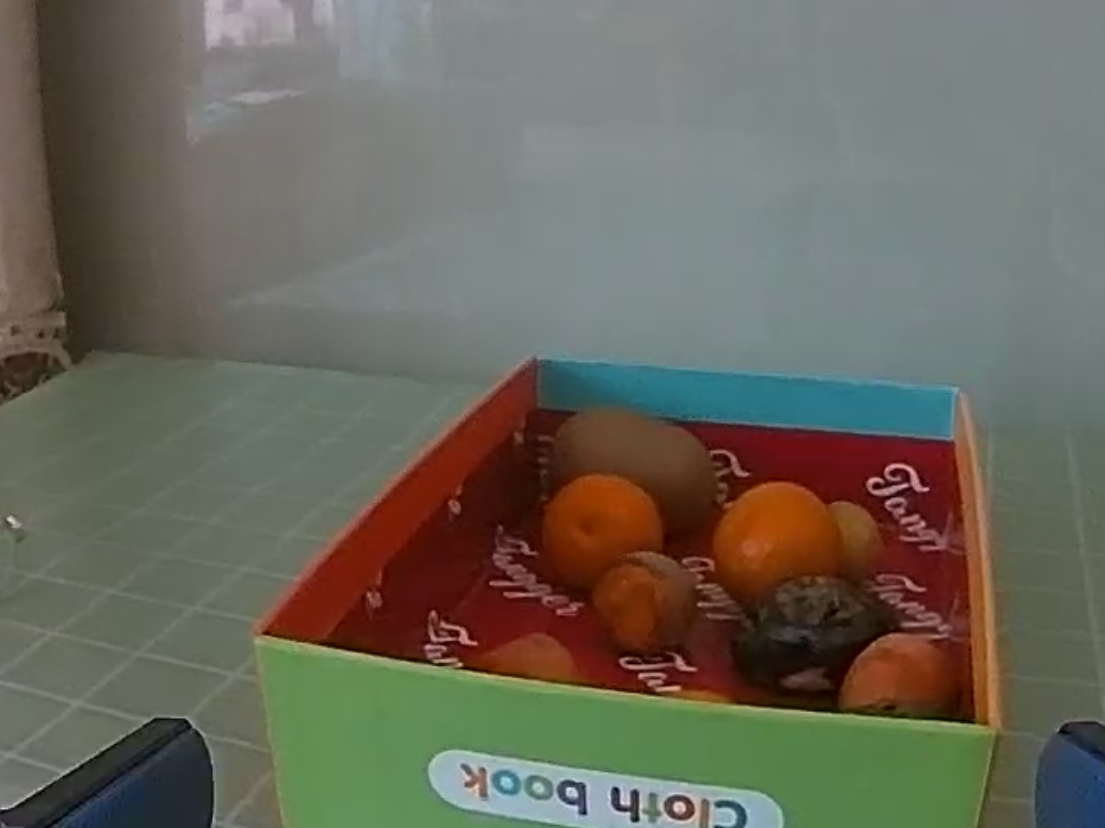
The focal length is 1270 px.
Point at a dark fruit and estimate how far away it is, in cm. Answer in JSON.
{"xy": [808, 626], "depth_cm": 35.1}
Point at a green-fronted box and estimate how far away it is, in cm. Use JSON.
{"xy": [631, 808], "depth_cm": 26.4}
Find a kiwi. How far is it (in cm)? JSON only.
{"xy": [609, 454], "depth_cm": 44.2}
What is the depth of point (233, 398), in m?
0.63
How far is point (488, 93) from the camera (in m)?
0.65
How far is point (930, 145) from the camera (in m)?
0.59
